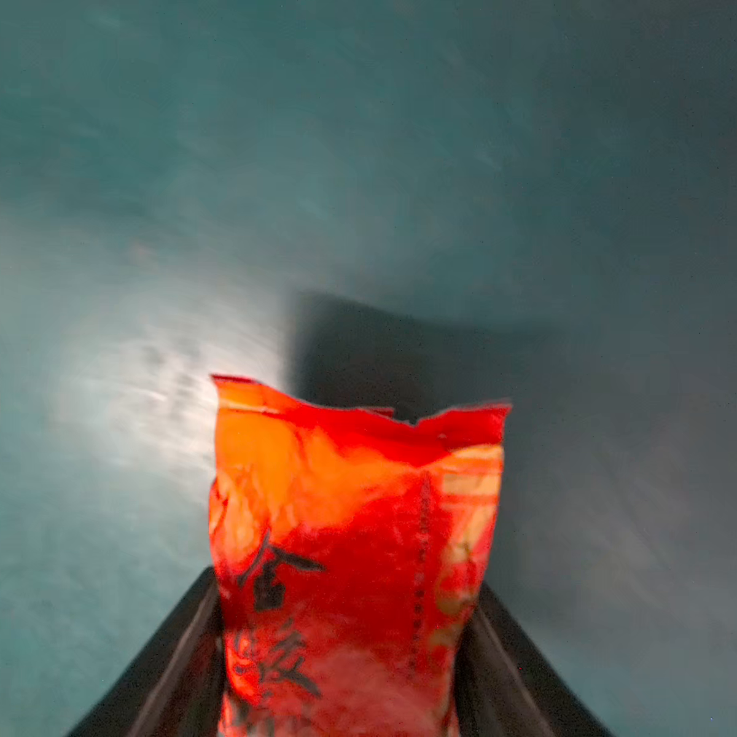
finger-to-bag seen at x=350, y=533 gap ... 3 cm
